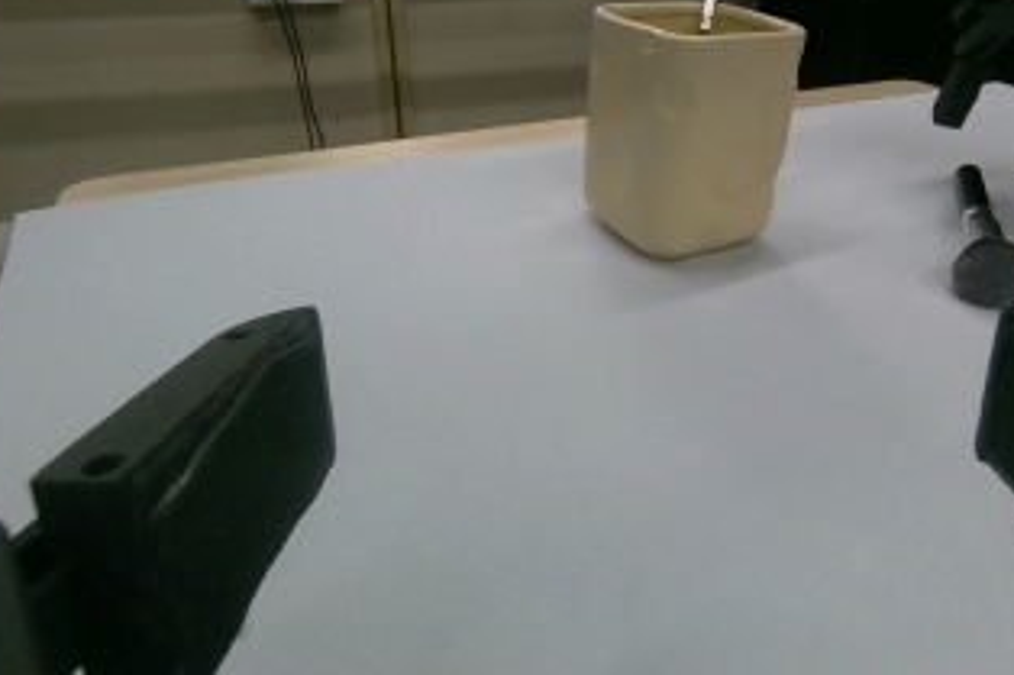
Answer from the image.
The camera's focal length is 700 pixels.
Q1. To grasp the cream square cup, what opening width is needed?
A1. Looks like 9.5 centimetres.

